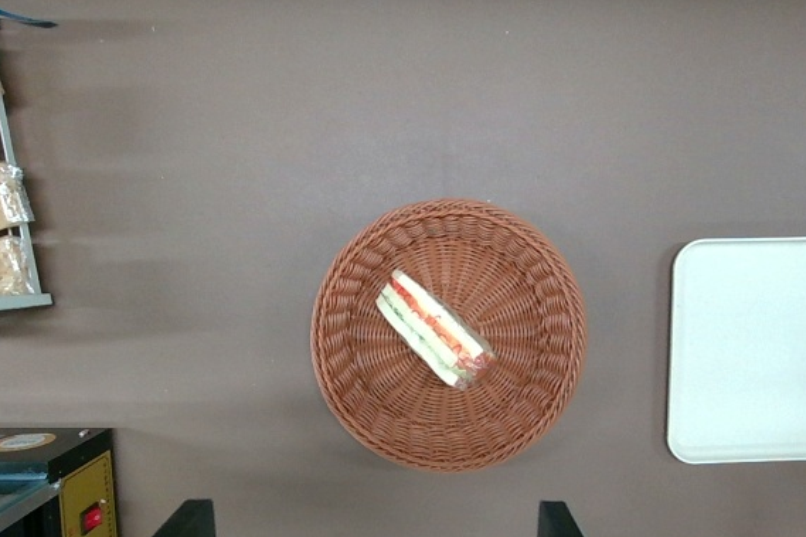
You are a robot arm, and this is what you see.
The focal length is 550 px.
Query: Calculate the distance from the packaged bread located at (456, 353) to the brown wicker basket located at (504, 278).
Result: Estimated: 140 millimetres.
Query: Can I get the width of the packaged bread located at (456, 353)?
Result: The packaged bread located at (456, 353): about 53 millimetres.
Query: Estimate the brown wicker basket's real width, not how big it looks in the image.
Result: Probably around 290 millimetres.
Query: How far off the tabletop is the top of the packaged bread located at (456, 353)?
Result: Its top is 129 millimetres up.
